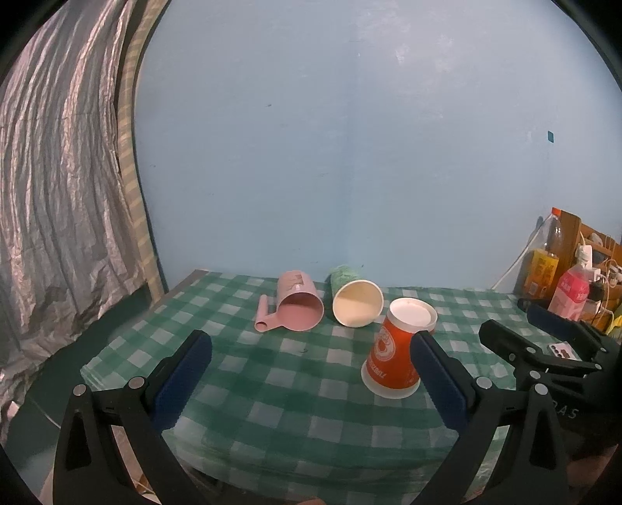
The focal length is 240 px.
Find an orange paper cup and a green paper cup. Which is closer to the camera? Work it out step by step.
Orange paper cup: pixel (389, 374), depth ≈ 24.9 cm
Green paper cup: pixel (357, 298), depth ≈ 41.4 cm
Comparison: 24.9 < 41.4
Closer: orange paper cup
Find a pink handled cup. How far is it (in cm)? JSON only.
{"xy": [299, 311], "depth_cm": 40.1}
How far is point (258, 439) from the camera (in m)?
0.196
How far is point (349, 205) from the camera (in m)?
0.483
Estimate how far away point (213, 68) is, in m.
0.382
